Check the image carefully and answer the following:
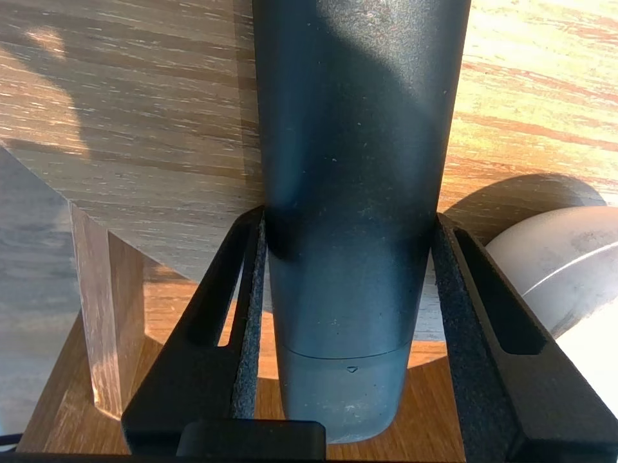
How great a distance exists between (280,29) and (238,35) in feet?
0.05

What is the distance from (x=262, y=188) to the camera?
12.5cm

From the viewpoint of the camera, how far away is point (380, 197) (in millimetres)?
108

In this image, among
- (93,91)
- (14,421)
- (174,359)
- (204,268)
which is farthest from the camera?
(14,421)

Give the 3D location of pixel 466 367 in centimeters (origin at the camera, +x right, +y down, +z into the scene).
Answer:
(3.7, 3.2, 9.7)

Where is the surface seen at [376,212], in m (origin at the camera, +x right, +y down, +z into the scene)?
(0.018, -0.005, 0.110)

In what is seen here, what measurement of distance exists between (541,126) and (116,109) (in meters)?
0.12

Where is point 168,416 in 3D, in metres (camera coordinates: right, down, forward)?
(-0.024, 0.032, 0.072)

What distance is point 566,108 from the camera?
0.396 ft

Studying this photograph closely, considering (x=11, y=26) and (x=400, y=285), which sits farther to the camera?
(x=400, y=285)

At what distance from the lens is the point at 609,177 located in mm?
136

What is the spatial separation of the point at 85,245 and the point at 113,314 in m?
0.04

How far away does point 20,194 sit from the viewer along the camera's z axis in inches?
28.82

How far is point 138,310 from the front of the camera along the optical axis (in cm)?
25.0

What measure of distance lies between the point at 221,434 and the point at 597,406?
65 mm

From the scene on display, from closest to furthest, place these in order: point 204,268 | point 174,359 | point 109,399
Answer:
point 174,359, point 204,268, point 109,399

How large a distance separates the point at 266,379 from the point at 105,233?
19.0 cm

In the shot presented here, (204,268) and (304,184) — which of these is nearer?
(304,184)

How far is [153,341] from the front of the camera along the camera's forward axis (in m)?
0.29

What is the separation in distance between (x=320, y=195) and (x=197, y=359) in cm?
5.0

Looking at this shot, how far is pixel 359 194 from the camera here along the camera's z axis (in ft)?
0.35

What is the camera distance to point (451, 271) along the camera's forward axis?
111 millimetres
